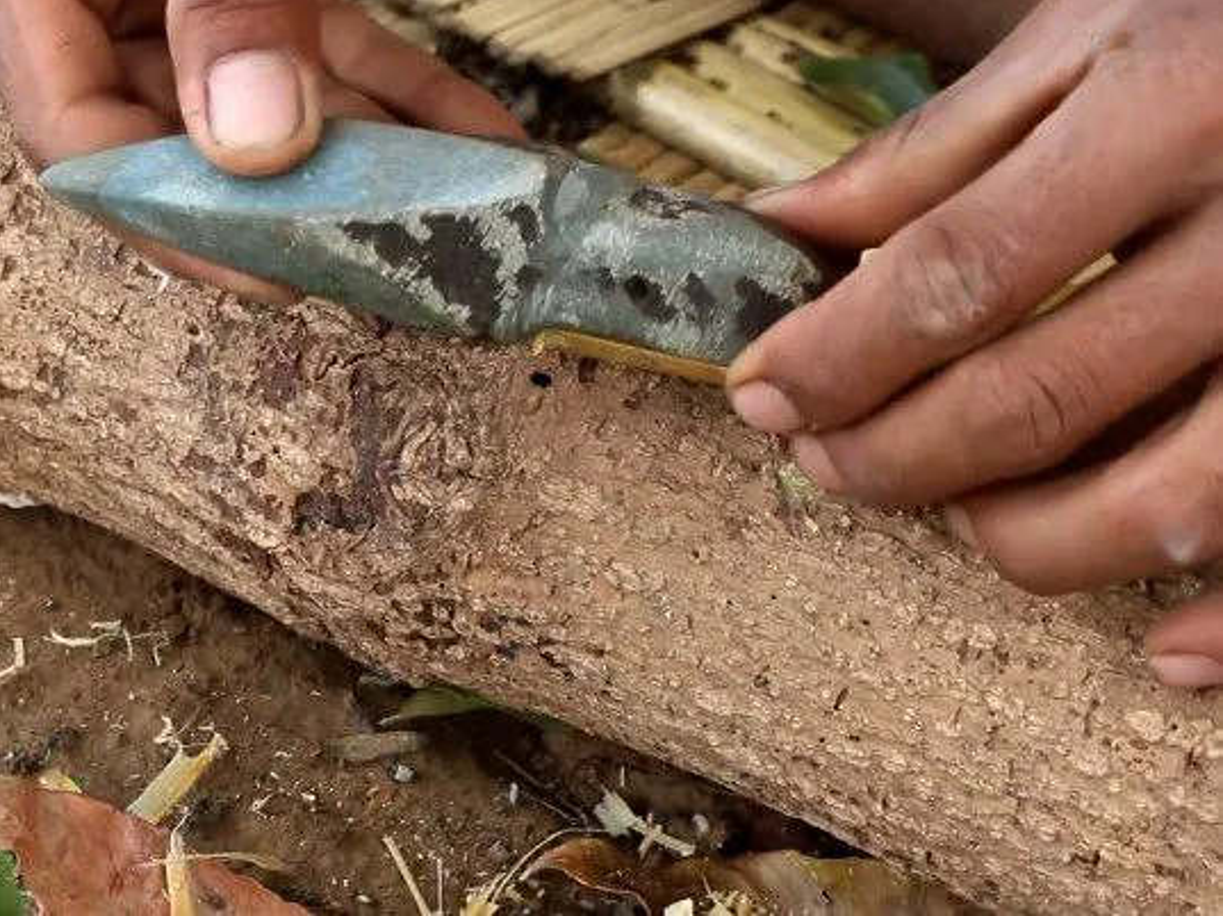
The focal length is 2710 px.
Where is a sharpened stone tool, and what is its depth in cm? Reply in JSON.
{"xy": [472, 238], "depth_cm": 38.7}
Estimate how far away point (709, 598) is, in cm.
41.8
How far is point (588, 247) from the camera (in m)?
0.39
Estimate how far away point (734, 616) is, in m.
0.42
